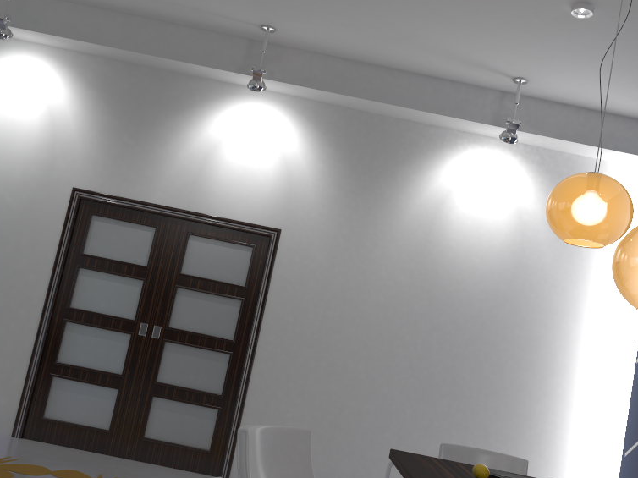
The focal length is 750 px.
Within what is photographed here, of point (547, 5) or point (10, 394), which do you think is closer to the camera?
point (547, 5)

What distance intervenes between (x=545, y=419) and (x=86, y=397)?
12.2 ft

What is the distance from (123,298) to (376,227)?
85.6 inches

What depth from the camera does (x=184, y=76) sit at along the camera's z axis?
21.0 ft

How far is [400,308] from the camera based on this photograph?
6.19 m

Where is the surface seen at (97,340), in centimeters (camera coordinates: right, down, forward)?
(-180, 83, 613)

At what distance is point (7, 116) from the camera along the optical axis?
6309 mm

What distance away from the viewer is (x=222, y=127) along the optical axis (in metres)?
6.34

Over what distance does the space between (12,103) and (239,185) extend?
203 cm

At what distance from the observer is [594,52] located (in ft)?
16.7

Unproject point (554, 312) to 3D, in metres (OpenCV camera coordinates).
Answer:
(1.96, 0.61, 6.21)

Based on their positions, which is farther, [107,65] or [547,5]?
[107,65]

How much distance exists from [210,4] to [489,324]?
336 cm

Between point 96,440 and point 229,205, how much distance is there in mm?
2176

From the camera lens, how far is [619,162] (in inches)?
250

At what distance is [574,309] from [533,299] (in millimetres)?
348

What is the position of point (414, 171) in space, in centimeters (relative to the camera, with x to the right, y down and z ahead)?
(80, -57, 634)

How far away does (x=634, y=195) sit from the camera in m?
6.36

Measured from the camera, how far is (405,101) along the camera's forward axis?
6100 mm

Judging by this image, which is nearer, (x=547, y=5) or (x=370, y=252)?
(x=547, y=5)

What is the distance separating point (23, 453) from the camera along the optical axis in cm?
550
